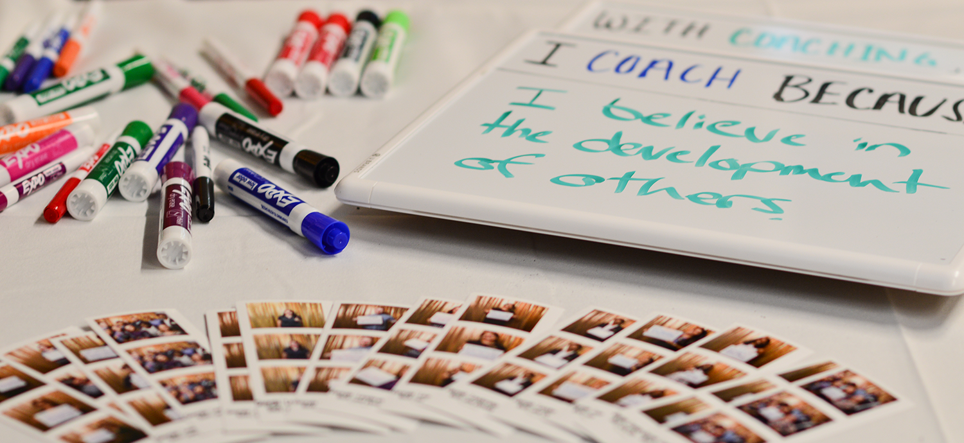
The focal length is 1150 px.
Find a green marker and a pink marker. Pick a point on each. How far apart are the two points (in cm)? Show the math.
Green marker: pixel (108, 173), depth ≈ 80.3 cm
Pink marker: pixel (293, 54), depth ≈ 99.3 cm
Gap in the image plane ≈ 14.7 cm
Depth gap = 99.3 - 80.3 = 19.0 cm
Straight-line distance = √(gap in the image plane² + depth gap²) = √(14.7² + 19.0²) = 24.0 cm
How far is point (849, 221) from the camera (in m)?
0.71
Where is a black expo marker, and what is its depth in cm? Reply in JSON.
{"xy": [268, 144], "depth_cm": 85.2}
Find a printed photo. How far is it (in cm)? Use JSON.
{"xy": [785, 413], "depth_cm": 62.6}
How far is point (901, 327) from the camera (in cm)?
68.7
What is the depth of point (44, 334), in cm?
68.6
